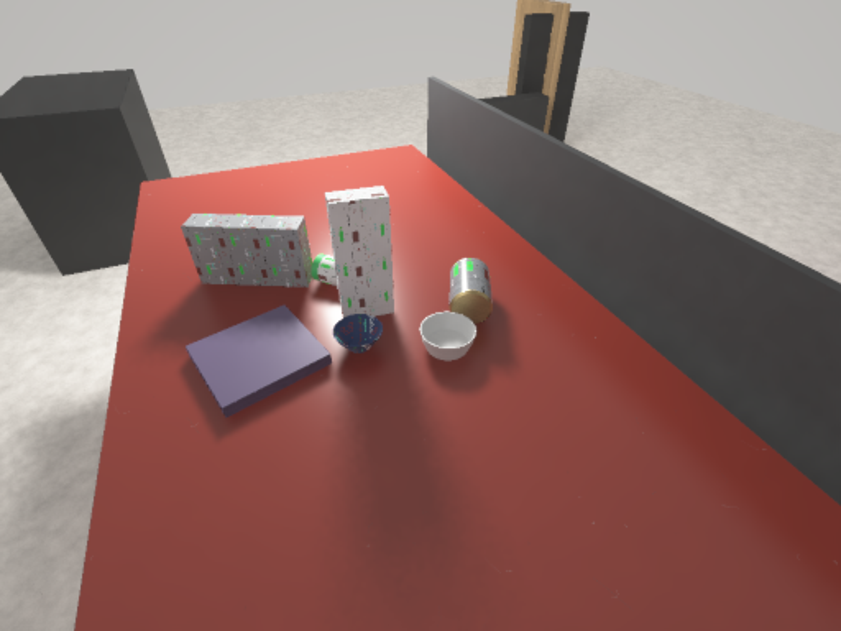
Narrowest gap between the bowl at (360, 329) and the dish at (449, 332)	2.4 in
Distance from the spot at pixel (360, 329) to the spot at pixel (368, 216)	7.5 in
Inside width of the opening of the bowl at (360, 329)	3.1 in
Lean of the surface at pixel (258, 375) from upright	90°
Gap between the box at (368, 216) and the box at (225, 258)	3.8 in
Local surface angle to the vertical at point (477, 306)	0°
